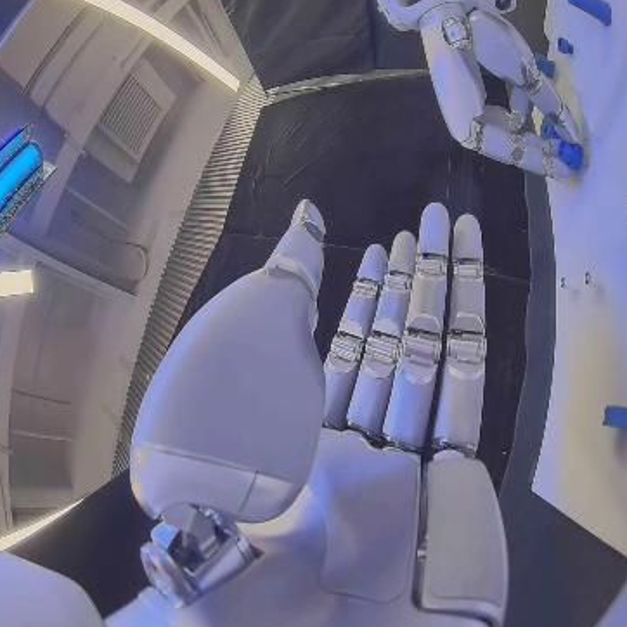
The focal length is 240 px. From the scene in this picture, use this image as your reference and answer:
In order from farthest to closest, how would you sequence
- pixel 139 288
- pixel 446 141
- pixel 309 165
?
pixel 139 288, pixel 309 165, pixel 446 141

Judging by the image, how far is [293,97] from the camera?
1.151 m

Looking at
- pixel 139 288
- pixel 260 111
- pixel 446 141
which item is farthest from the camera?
pixel 139 288

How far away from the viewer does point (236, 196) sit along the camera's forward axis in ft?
3.949

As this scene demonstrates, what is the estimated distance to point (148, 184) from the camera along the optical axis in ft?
5.440

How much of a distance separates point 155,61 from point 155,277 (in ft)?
5.697

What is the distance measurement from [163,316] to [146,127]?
155.6 cm

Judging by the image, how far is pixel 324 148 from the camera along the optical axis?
984mm

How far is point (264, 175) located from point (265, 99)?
61.0 cm

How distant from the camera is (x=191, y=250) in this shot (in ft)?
4.370

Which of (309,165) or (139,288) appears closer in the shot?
(309,165)

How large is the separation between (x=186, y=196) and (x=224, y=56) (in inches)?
58.06

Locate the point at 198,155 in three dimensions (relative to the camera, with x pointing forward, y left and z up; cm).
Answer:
(162.7, 95.9, 106.0)

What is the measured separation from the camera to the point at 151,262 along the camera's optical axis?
1.575 meters

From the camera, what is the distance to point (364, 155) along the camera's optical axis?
2.913ft

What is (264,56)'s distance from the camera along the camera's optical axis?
994mm

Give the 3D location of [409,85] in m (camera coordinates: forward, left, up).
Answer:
(0.863, -0.483, 0.862)

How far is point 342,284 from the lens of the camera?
2.730 feet

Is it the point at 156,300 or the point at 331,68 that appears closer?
the point at 331,68

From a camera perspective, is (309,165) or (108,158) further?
(108,158)

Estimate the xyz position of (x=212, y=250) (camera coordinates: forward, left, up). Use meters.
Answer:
(1.228, 0.575, 0.285)

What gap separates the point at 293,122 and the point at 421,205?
0.806 meters

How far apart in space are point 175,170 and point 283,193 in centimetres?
135.5
